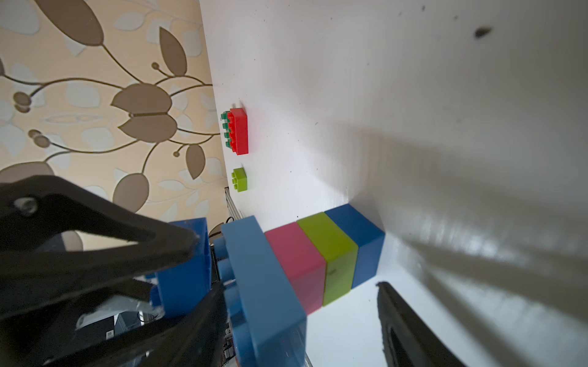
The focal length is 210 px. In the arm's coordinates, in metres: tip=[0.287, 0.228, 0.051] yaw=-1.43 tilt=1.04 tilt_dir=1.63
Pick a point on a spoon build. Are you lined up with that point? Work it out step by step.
Spoon build: at (296, 260)
Going straight down, the gripper lands at: (306, 293)
Offset right in the picture ≈ -0.001 m
Offset up in the picture ≈ 0.019 m
Picture right, in the arm's axes = (cos(yaw), sin(yaw)) = (cos(-1.43), sin(-1.43)) = (0.140, -0.990)
Picture up, in the arm's axes = (-sin(yaw), cos(yaw)) = (0.990, 0.140)
Move = offset right × picture right + offset up × picture up = -0.001 × (0.140, -0.990) + 0.019 × (0.990, 0.140) = (0.019, 0.004) m
Goal = tip + move = (0.287, 0.228) + (0.019, 0.004) = (0.306, 0.232) m
Distance to move = √(0.019² + 0.004²) = 0.019 m
Lined up (within 0.02 m)? 0.019 < 0.02, so yes
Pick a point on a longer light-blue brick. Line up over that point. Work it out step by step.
Longer light-blue brick: at (264, 286)
Going straight down, the gripper lands at: (306, 293)
Offset right in the picture ≈ 0.005 m (as if seen from straight overhead; perspective puts the point's pixel left of the landing spot)
Offset up in the picture ≈ 0.021 m
Picture right, in the arm's axes = (cos(yaw), sin(yaw)) = (cos(-1.43), sin(-1.43)) = (0.140, -0.990)
Picture up, in the arm's axes = (-sin(yaw), cos(yaw)) = (0.990, 0.140)
Move = offset right × picture right + offset up × picture up = 0.005 × (0.140, -0.990) + 0.021 × (0.990, 0.140) = (0.021, -0.002) m
Goal = tip + move = (0.287, 0.228) + (0.021, -0.002) = (0.308, 0.226) m
Distance to move = √(0.021² + (-0.002)²) = 0.021 m
Lined up to begin with (within 0.02 m)? 0.021 ≥ 0.02, so no
